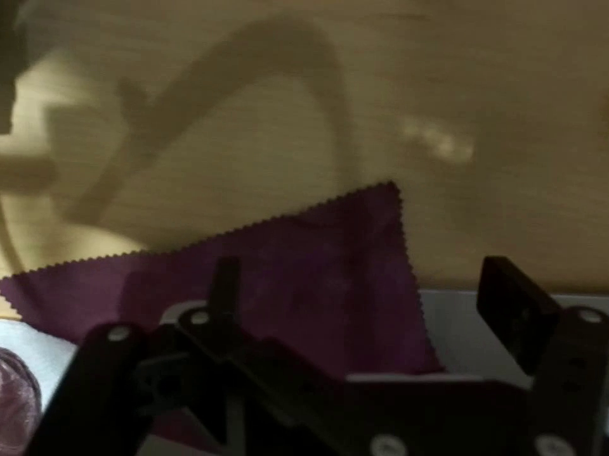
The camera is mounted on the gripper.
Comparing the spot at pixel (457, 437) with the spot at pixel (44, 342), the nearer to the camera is the spot at pixel (457, 437).
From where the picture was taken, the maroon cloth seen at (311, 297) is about 19 centimetres away.
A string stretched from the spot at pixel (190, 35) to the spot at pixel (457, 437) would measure 13 centimetres.
